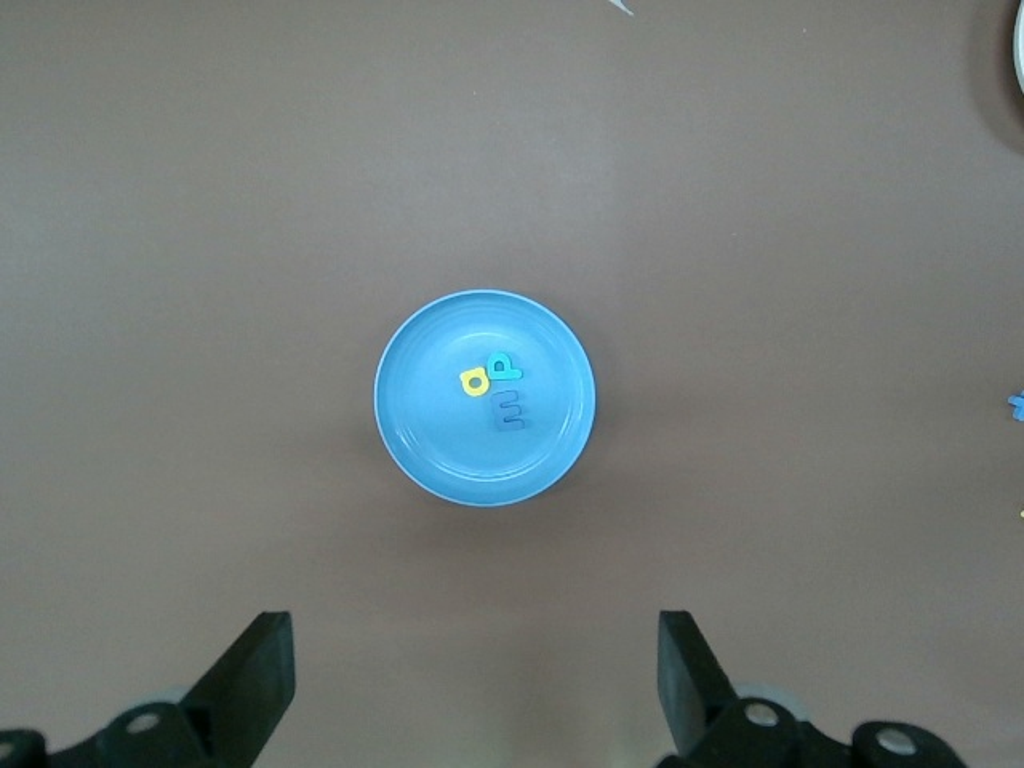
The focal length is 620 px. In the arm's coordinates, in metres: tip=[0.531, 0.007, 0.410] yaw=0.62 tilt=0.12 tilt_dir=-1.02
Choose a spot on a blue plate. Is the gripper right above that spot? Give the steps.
Blue plate: pixel (485, 400)
Where the gripper would land: (509, 365)
Offset right in the image: about -0.023 m
Offset up in the image: about -0.032 m
Image right, in the arm's axes = (cos(yaw), sin(yaw)) = (cos(0.62), sin(0.62)) = (0.814, 0.581)
Image up, in the arm's axes = (-sin(yaw), cos(yaw)) = (-0.581, 0.814)
Move = offset right * image right + offset up * image up = -0.023 * (0.814, 0.581) + (-0.032) * (-0.581, 0.814) = (0.000, -0.039) m
Target = tip + move = (0.531, 0.007) + (0.000, -0.039) = (0.531, -0.032) m
Length of the move = sqrt(0.000^2 + (-0.039)^2) = 0.039 m
Lined up (within 0.02 m)? 0.039 >= 0.02, so no
